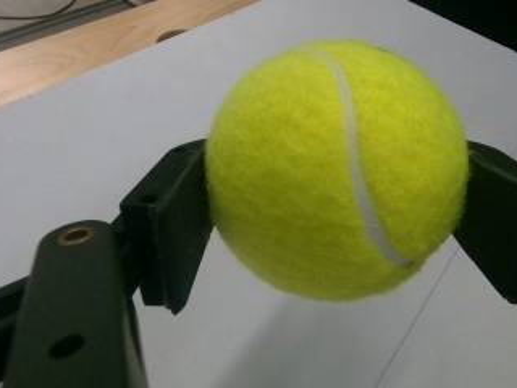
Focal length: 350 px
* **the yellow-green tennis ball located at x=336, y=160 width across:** 0.051 m
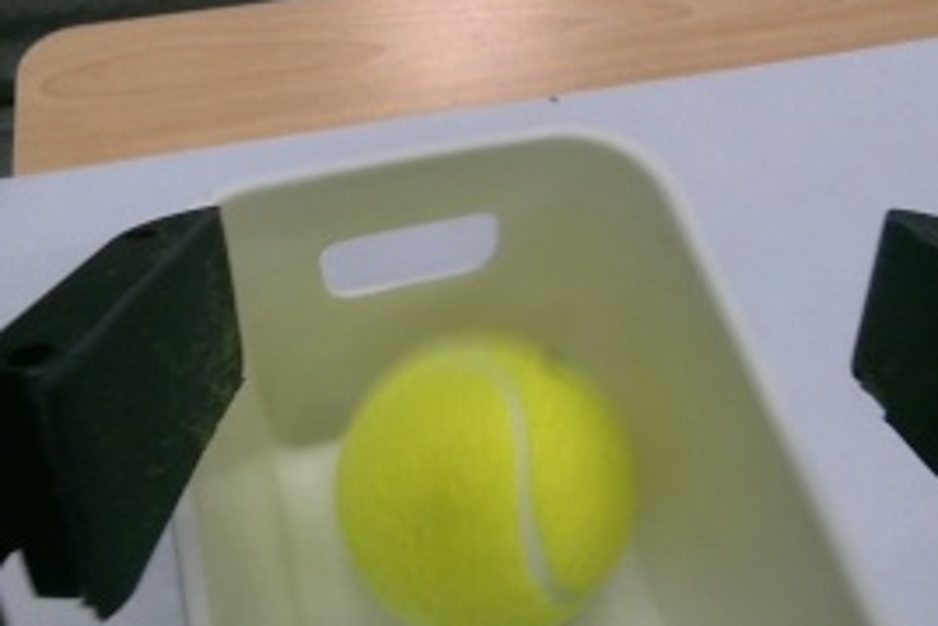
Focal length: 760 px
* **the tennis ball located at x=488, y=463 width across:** 0.062 m
